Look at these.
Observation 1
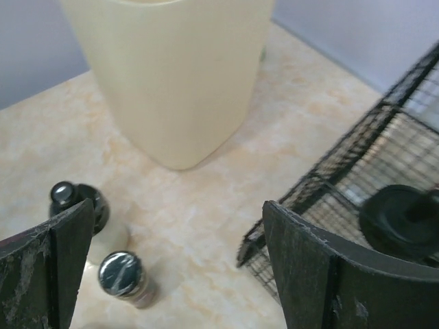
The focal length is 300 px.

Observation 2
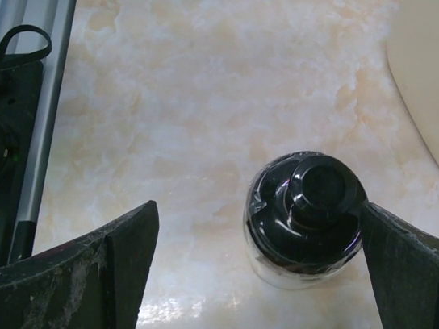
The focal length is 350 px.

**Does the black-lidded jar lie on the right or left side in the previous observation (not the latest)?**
left

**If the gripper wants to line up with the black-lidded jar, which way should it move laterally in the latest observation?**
right

